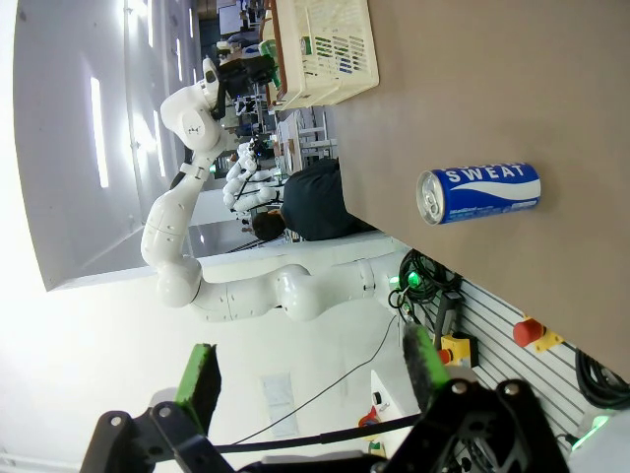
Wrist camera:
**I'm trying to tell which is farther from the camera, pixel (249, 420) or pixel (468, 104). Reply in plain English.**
It's pixel (249, 420).

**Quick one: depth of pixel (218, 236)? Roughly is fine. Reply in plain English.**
Somewhere near 594 centimeters.

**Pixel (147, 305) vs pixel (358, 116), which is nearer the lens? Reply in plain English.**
Pixel (358, 116) is nearer.

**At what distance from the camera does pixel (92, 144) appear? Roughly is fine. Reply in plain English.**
270 centimeters, roughly.

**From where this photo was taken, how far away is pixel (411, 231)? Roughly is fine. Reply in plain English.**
Roughly 68 centimeters.

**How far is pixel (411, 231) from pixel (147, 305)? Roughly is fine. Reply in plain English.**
approx 174 centimeters

